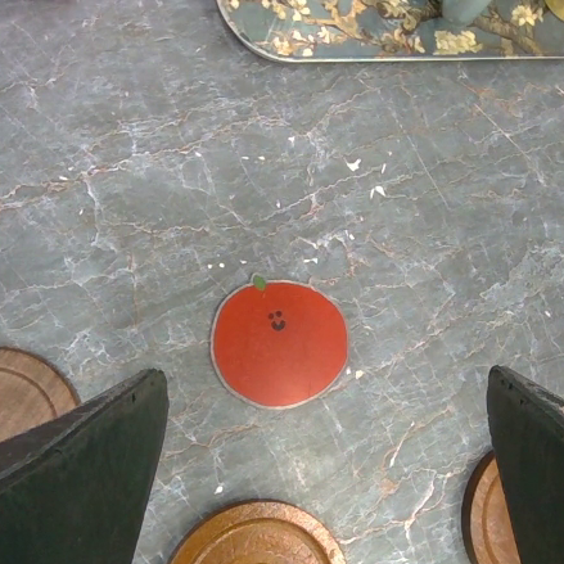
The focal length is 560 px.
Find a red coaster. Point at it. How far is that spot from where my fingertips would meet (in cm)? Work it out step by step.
Where the fingertips would meet: at (323, 379), depth ≈ 14.9 cm
Red coaster: at (279, 343), depth ≈ 34.4 cm
Ahead = object depth - fingertip depth = 34.4 - 14.9 = 19.5 cm
Right of the fingertips ≈ -3.0 cm
Down from the fingertips ≈ 0.2 cm
Distance = √(ahead² + right² + down²) = √(19.5² + (-3.0)² + 0.2²) = 19.7 cm
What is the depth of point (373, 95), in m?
0.40
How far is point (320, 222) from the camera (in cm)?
36.8
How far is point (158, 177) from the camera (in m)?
0.34
